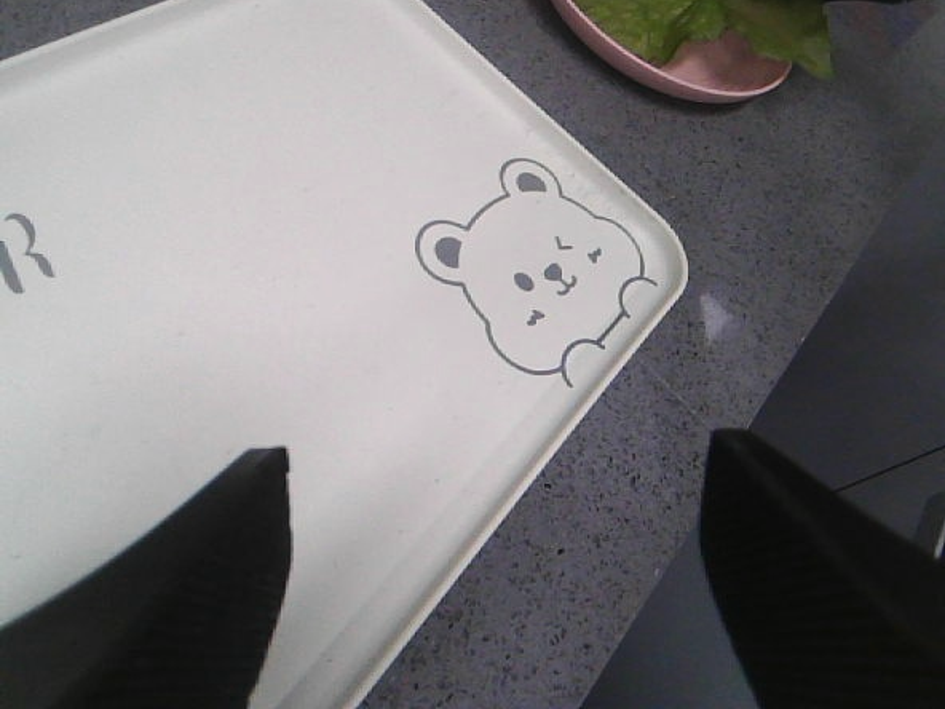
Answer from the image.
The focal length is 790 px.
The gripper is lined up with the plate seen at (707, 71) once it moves 147 millimeters right and 16 millimeters up.
